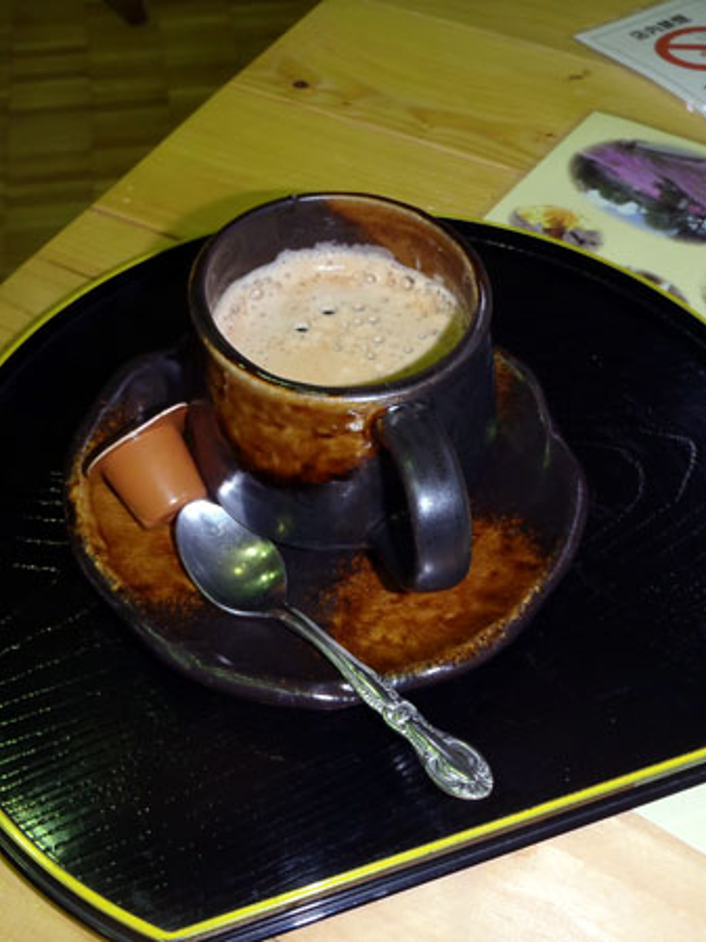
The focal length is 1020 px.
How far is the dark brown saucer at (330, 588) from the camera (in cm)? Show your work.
Endpoints: (72, 526), (585, 526)
True span ≈ 16.0 cm
Span in the image = 585 − 72 = 513 px
Distance from the camera = focal length × true span / span in the image = 1020 × 16.0 / 513 = 31.8 cm
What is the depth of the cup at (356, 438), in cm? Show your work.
Endpoints: (391, 199), (391, 584)
True span ≈ 11.1 cm
Span in the image = 584 − 199 = 385 px
Distance from the camera = focal length × true span / span in the image = 1020 × 11.1 / 385 = 29.4 cm
